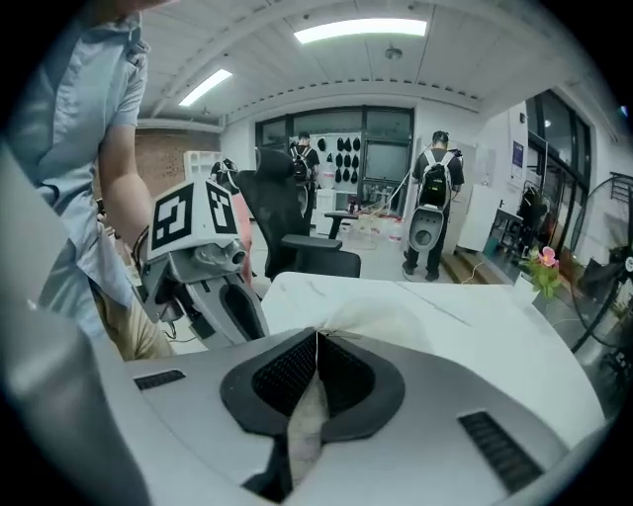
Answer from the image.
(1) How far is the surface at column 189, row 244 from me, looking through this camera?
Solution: 0.09 meters
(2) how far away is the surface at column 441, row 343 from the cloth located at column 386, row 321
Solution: 0.09 meters
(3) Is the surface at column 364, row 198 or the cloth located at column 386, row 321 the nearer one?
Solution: the cloth located at column 386, row 321
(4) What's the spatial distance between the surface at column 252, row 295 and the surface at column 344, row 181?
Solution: 3.23 meters
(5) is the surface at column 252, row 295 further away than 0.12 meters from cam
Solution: yes
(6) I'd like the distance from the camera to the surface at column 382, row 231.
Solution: 2.43 meters
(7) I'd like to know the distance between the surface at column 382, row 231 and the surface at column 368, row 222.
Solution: 0.29 meters
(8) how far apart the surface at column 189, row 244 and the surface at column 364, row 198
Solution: 3.17 meters
